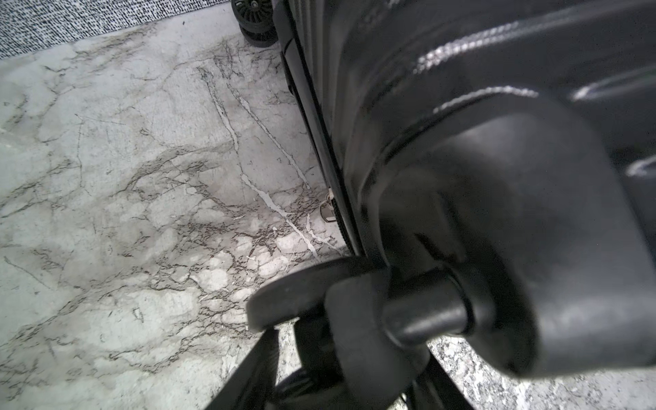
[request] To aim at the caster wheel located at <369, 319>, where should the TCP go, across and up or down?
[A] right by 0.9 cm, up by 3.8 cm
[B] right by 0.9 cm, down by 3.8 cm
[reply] [A]
